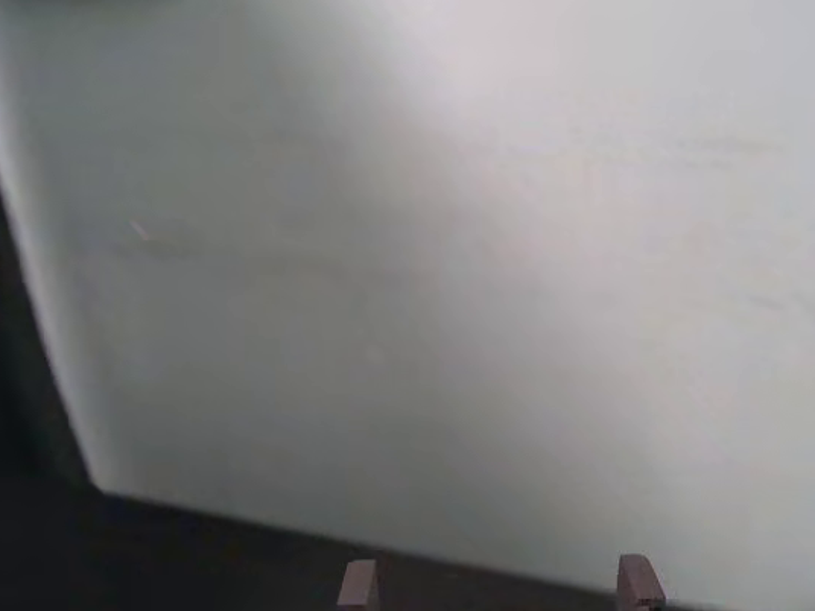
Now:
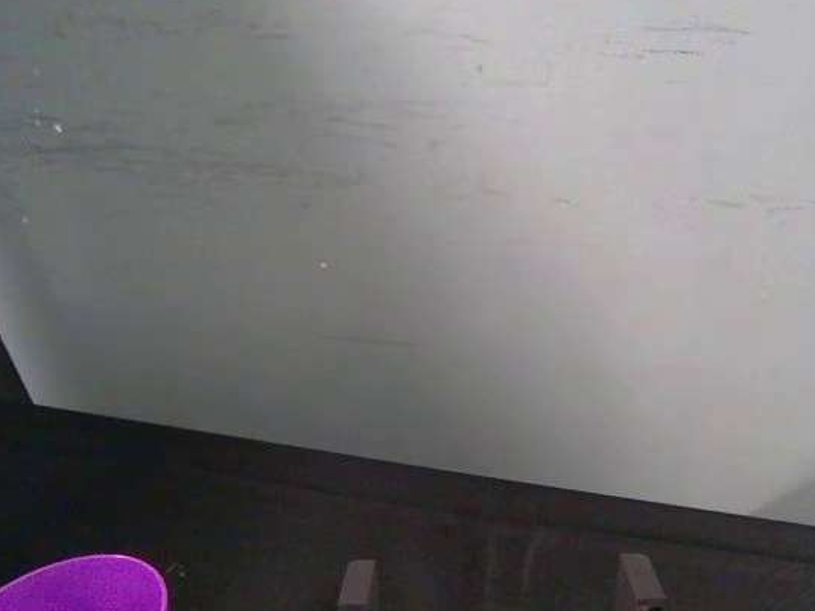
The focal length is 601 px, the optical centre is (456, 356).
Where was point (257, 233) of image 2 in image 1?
[312, 324]
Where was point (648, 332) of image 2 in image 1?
[691, 420]
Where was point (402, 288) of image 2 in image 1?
[447, 375]
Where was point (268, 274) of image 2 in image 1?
[320, 361]
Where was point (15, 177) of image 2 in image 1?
[100, 273]
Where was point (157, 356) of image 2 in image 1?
[214, 437]
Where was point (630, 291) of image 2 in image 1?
[671, 379]
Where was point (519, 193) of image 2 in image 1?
[559, 287]
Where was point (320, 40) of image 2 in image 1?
[373, 152]
